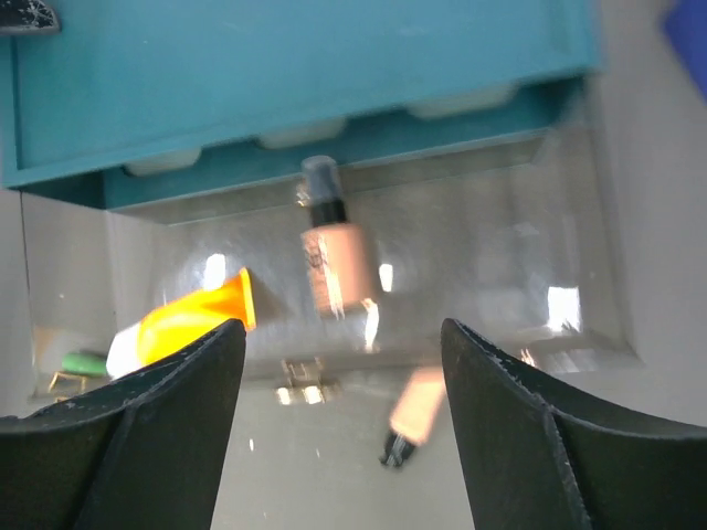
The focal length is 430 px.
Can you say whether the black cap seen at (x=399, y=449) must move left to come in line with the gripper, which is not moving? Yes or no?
yes
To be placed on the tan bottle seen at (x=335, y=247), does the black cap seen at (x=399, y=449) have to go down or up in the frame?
up
